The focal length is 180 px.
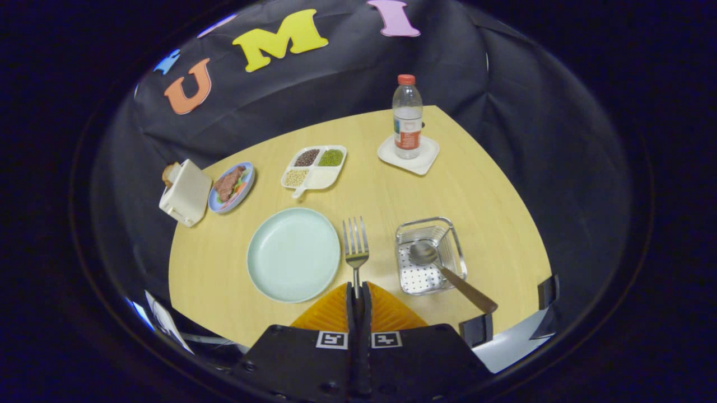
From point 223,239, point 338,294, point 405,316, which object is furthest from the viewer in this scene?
point 223,239

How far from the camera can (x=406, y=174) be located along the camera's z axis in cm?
39.6

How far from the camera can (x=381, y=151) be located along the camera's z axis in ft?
1.45

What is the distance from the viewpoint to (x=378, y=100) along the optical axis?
658 millimetres

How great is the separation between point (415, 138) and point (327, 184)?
0.23 m

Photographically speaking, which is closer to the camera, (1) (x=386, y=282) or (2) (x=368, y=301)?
(2) (x=368, y=301)

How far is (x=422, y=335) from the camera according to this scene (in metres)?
0.06

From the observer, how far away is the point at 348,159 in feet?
1.51

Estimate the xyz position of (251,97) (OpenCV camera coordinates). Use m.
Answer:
(-0.473, -0.523, 0.504)

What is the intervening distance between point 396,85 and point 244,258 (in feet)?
2.89

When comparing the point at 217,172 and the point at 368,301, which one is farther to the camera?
the point at 217,172

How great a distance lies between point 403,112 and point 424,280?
13.74 inches

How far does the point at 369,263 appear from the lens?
0.969ft

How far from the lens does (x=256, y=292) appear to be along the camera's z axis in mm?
283

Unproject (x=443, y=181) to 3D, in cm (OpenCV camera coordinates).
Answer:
(17.6, -6.1, 36.7)

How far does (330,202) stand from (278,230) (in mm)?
135

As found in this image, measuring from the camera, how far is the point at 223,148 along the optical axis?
2.184 ft
